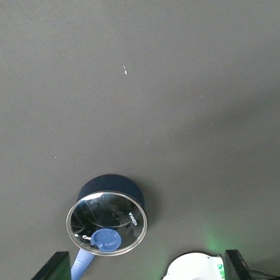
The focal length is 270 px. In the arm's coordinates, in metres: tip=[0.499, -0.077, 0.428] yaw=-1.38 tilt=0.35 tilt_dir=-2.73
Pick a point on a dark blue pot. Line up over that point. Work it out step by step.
Dark blue pot: pixel (109, 215)
Going straight down, the gripper lands at: (142, 112)
Offset right in the image ≈ -0.083 m
Offset up in the image ≈ -0.198 m
Image right, in the arm's axes = (cos(yaw), sin(yaw)) = (cos(-1.38), sin(-1.38)) = (0.190, -0.982)
Image up, in the arm's axes = (-sin(yaw), cos(yaw)) = (0.982, 0.190)
Move = offset right × image right + offset up × image up = -0.083 × (0.190, -0.982) + (-0.198) × (0.982, 0.190) = (-0.210, 0.044) m
New position = tip + move = (0.499, -0.077) + (-0.210, 0.044) = (0.289, -0.033) m
Distance to move = √((-0.210)² + 0.044²) = 0.215 m
Lined up before the move (within 0.02 m)? 0.215 ≥ 0.02, so no
